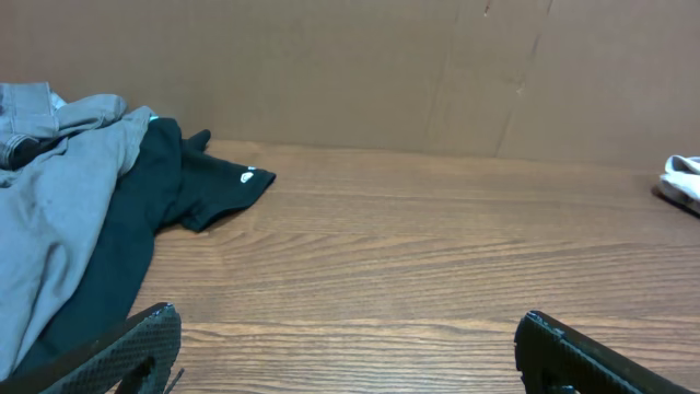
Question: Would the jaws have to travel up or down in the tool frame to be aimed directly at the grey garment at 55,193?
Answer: It's down in the gripper's frame.

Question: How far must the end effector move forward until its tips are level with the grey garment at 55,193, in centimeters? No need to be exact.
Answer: It's 22 cm.

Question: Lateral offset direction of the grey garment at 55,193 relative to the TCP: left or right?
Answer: Left, I think.

